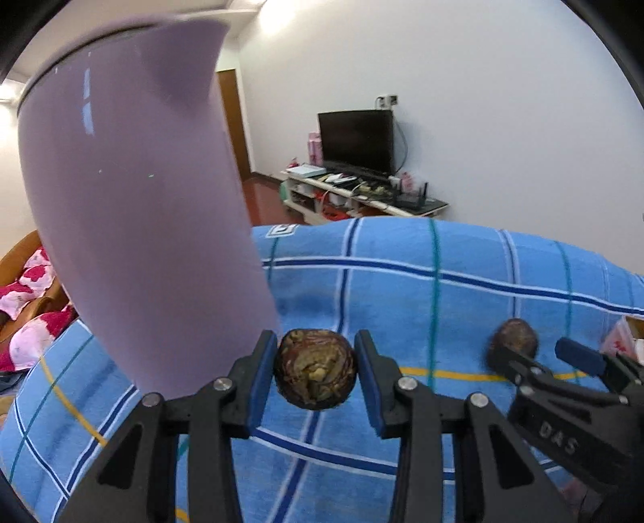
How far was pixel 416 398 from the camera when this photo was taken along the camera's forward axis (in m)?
0.07

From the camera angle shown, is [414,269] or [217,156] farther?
[414,269]

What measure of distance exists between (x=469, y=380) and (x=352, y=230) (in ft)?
0.54

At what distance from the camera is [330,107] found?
1796mm

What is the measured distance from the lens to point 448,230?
204mm

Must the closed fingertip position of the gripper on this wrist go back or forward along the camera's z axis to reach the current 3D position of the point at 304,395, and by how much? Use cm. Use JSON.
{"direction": "back", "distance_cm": 3.6}

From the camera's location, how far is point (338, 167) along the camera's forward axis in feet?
5.99

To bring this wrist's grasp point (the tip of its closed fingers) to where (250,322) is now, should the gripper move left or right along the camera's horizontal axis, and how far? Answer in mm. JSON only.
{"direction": "left", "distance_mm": 38}

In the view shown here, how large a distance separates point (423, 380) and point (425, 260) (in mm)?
97

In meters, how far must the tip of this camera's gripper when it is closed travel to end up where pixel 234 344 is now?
0.04

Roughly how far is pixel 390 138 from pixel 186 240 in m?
1.57

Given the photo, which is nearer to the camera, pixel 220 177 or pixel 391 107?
pixel 220 177

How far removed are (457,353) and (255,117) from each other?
3.99m

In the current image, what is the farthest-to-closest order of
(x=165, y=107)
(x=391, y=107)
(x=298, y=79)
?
(x=298, y=79) → (x=391, y=107) → (x=165, y=107)

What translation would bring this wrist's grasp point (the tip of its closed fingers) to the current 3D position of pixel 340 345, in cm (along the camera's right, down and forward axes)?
(1.2, -0.3, -2.2)

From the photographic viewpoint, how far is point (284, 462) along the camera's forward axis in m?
0.12

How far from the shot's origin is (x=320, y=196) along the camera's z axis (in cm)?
187.5

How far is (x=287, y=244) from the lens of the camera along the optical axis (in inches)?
9.56

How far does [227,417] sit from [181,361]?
6.3 cm

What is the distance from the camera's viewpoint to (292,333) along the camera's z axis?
0.378 feet

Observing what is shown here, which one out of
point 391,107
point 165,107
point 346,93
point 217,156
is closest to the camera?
point 165,107

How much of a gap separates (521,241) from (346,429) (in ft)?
0.75

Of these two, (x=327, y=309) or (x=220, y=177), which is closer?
(x=220, y=177)

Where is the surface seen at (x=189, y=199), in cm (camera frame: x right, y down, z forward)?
(-5.1, -3.1, 8.9)

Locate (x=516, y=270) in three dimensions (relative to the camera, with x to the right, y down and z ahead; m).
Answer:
(0.183, -0.004, 0.168)

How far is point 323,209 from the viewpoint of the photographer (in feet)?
6.30

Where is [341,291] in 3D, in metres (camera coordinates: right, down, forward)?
(0.022, 0.013, 0.203)
